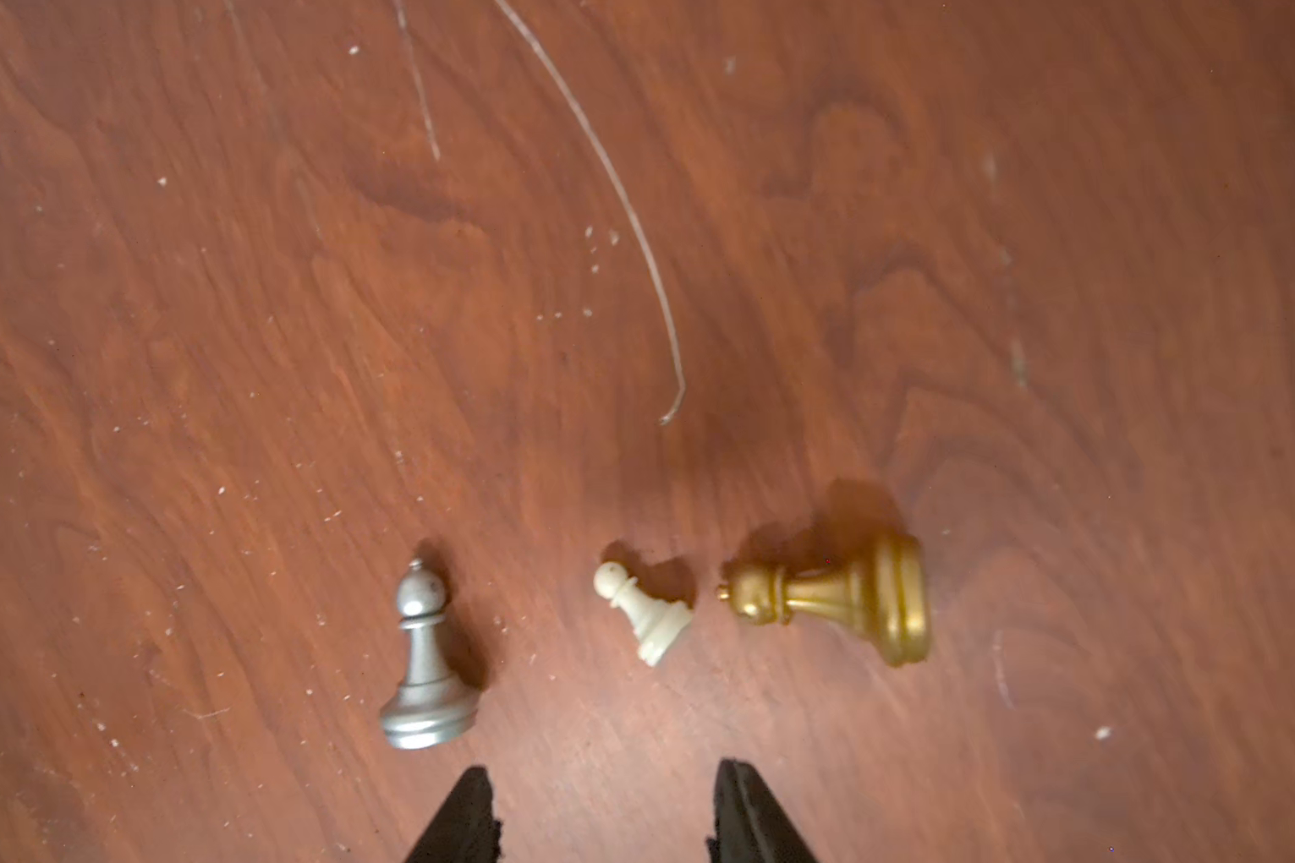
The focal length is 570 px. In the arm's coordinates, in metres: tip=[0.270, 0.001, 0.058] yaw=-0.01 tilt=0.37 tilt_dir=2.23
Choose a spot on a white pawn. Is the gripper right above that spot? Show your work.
White pawn: at (660, 619)
Where the gripper would land: (662, 662)
Gap right in the image ≈ 0.001 m
Gap up in the image ≈ 0.015 m
Image right, in the arm's axes = (cos(yaw), sin(yaw)) = (cos(-0.01), sin(-0.01)) = (1.000, -0.010)
Image up, in the arm's axes = (-sin(yaw), cos(yaw)) = (0.010, 1.000)
Move = gap right · image right + gap up · image up = 0.001 · (1.000, -0.010) + 0.015 · (0.010, 1.000) = (0.001, 0.015) m
Goal = tip + move = (0.270, 0.001) + (0.001, 0.015) = (0.271, 0.016) m
Length of the move = √(0.001² + 0.015²) = 0.015 m
Lined up (within 0.02 m)? 0.015 < 0.02, so yes
